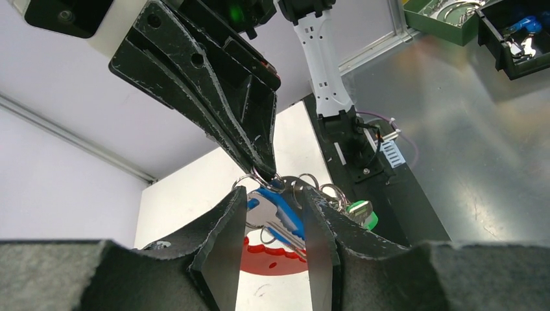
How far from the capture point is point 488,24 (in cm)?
57.5

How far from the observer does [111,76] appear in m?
0.752

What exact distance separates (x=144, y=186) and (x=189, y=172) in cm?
24.2

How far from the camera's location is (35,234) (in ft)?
2.271

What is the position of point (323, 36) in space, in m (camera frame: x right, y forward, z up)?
(0.082, 0.503, 0.219)

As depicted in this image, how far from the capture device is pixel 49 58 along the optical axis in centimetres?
69.1

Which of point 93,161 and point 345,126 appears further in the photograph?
point 93,161

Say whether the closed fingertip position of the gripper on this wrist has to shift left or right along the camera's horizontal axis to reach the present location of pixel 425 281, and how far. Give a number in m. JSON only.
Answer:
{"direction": "right", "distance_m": 0.019}

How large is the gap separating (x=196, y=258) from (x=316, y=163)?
675mm

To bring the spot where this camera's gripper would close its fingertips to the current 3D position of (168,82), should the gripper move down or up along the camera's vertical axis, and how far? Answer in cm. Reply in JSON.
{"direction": "up", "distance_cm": 6.6}

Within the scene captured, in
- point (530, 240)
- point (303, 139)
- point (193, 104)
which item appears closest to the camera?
point (193, 104)

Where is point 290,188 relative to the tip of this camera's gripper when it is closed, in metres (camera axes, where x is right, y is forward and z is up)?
(0.009, 0.016, 0.001)

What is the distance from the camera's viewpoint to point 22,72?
2.313 feet

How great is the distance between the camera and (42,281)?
3.1 centimetres

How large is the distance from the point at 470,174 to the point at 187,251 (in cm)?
60.5

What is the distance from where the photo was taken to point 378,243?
0.076m

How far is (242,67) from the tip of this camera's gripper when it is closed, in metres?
0.097

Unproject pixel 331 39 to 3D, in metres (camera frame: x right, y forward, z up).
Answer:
(0.097, 0.518, 0.219)

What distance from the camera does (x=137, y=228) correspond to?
0.966m

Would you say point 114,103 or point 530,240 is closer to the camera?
point 530,240

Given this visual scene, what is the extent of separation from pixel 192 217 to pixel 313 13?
2.143 ft

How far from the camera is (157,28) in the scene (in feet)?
0.546

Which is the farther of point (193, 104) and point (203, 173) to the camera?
point (203, 173)

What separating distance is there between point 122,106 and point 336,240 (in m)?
0.913

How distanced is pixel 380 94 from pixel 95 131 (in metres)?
0.865

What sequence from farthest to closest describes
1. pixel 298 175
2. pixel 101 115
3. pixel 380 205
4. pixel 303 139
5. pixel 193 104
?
pixel 101 115
pixel 303 139
pixel 298 175
pixel 380 205
pixel 193 104

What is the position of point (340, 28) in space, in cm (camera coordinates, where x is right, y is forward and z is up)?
(17.0, 76.4, 35.6)
